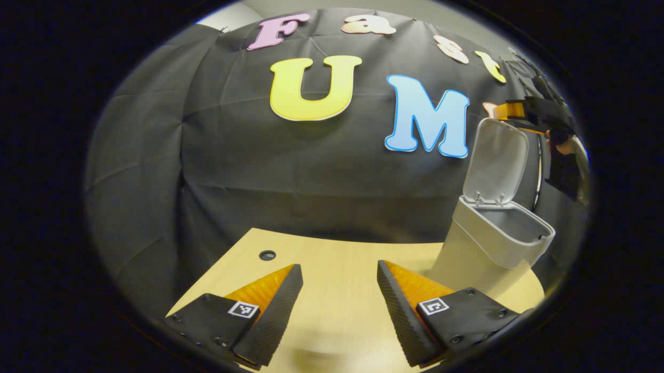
The spot at pixel (275,277) is it farther from camera than the spot at pixel (461,116)? Answer: No.
Is the spot at pixel (229,143) farther from the camera than the spot at pixel (454,248)? Answer: Yes.
Nearer to camera: the spot at pixel (303,304), or the spot at pixel (358,213)? Answer: spot at pixel (303,304)
Let me know the depth of the spot at pixel (433,249). [inches] No need to be exact. Leave out the unit. Answer: 20
How far is the spot at pixel (454,248) away from the spot at pixel (358,213) (inches)? No need to be exact. Leave out the unit. Answer: 15
I want to know how far the spot at pixel (229,143) is from the spot at pixel (433,249). [inches] No need to be exact. Leave out the unit. Answer: 36
